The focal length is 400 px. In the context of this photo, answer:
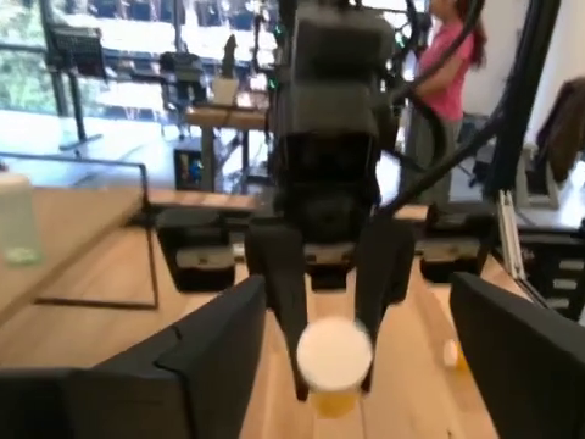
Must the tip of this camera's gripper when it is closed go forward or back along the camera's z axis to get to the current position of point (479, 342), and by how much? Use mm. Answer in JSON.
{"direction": "back", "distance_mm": 22}

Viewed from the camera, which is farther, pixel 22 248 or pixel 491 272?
pixel 491 272

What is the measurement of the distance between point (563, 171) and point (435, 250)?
96.71 inches

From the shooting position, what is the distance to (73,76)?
351.6 cm

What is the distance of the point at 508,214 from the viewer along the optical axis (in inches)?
25.52

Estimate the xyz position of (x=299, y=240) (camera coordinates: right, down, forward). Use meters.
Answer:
(0.004, 0.011, 0.199)

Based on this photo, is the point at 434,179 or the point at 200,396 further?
the point at 434,179

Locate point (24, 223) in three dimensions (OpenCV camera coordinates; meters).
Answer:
(-0.186, 0.003, 0.287)

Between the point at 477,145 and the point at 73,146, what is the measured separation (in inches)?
145.42

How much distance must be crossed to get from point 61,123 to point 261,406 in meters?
4.237

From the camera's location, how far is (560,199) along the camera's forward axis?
2.136m

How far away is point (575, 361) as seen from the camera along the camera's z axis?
5.7 centimetres

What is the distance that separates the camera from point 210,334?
2.82 inches

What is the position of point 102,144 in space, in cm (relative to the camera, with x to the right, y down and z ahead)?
(-168.7, -67.0, 365.1)

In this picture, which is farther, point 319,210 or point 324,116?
point 319,210

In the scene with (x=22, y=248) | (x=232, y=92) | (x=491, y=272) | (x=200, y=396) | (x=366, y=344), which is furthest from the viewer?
(x=232, y=92)

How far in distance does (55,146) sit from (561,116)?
3821 mm

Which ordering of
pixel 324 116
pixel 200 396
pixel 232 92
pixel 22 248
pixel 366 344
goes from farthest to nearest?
pixel 232 92
pixel 22 248
pixel 324 116
pixel 366 344
pixel 200 396

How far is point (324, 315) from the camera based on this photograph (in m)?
0.493

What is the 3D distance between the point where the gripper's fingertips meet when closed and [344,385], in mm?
43

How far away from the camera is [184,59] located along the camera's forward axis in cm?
348.1

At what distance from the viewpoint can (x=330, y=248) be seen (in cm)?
22.6

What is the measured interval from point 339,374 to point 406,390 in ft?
0.961

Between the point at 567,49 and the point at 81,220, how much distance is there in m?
4.261

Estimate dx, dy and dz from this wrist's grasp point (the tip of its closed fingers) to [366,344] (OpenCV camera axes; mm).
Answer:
(9, 25, 32)

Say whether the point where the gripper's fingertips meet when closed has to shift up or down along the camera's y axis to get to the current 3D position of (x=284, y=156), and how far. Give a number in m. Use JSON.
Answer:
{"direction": "up", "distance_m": 0.054}

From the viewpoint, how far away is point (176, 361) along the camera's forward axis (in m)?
0.062
